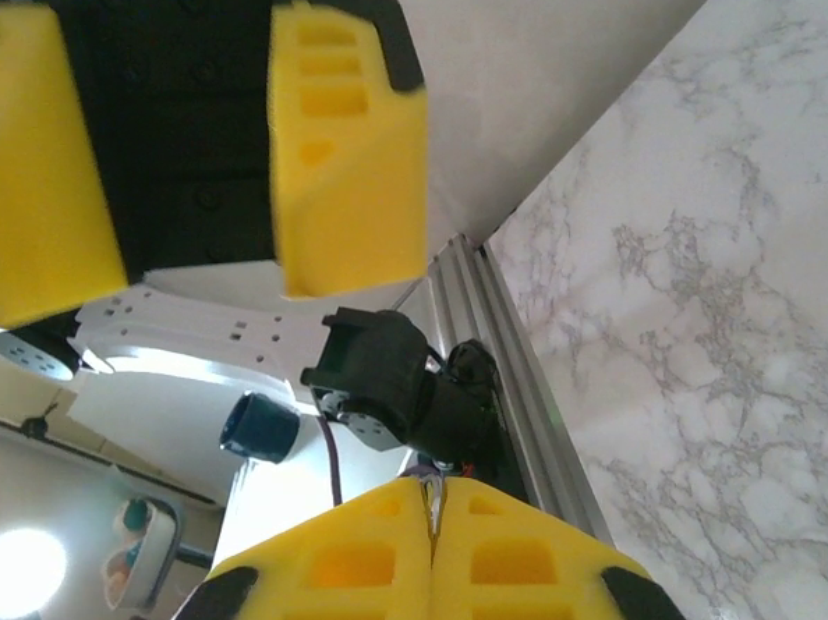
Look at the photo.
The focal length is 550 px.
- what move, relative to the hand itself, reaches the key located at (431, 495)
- The gripper-frame move from the fingertips to the key located at (431, 495) is 0.000 m right, 0.009 m up and 0.006 m back.
